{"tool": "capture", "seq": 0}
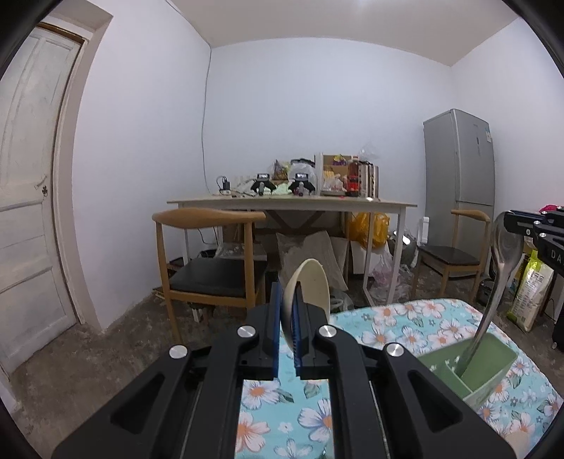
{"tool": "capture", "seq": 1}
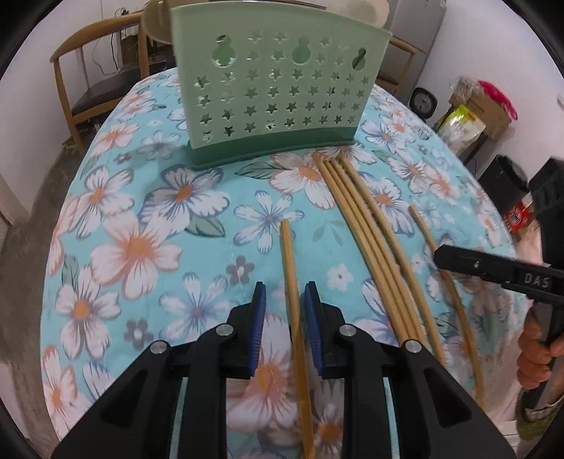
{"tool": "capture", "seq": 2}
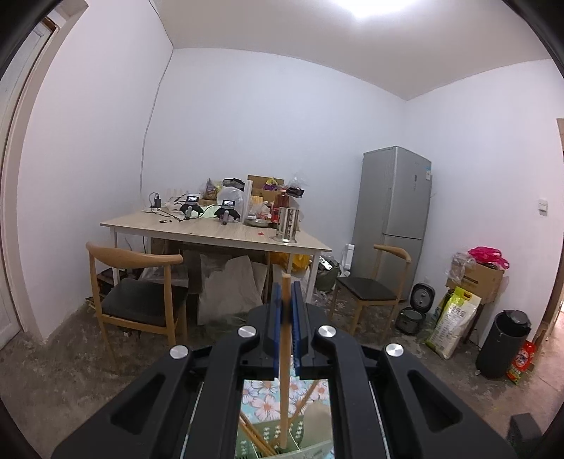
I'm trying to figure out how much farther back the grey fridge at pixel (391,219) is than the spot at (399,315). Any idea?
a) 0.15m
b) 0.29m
b) 0.29m
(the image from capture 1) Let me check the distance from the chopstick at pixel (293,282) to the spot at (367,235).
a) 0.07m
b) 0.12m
a) 0.07m
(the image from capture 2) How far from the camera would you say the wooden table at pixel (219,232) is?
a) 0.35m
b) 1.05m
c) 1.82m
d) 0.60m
b) 1.05m
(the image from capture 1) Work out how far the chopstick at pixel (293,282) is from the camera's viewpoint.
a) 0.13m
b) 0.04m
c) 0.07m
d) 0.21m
a) 0.13m
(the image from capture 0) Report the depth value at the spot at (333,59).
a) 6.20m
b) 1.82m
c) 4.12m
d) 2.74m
b) 1.82m
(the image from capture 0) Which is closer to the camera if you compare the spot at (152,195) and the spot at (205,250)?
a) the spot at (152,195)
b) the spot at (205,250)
a) the spot at (152,195)
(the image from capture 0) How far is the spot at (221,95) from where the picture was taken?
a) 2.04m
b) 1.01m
a) 2.04m
